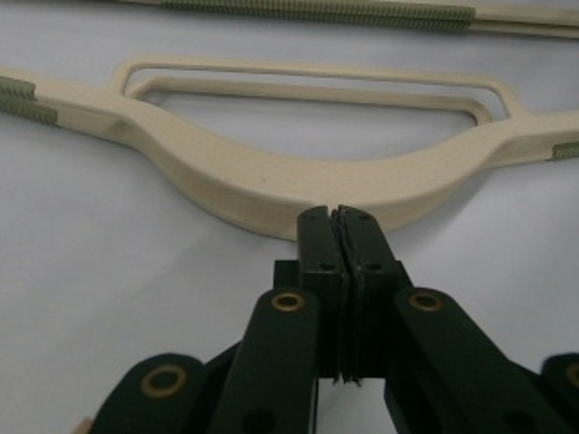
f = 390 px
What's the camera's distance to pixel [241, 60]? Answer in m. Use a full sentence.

The camera's distance to pixel [241, 60] comes out to 0.174 m.

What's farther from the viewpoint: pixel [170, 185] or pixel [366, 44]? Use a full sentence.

Of pixel [170, 185] and pixel [366, 44], the one farther from the camera is pixel [366, 44].

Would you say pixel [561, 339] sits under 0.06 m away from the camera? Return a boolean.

false

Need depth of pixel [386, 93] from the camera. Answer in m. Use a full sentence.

The depth at pixel [386, 93] is 0.173 m.

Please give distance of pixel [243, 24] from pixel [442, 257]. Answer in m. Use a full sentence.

The real-world distance between pixel [243, 24] and pixel [442, 257] is approximately 0.141 m.

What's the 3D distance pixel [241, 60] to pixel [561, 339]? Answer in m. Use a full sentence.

The distance separating pixel [241, 60] and pixel [561, 339] is roughly 0.165 m.

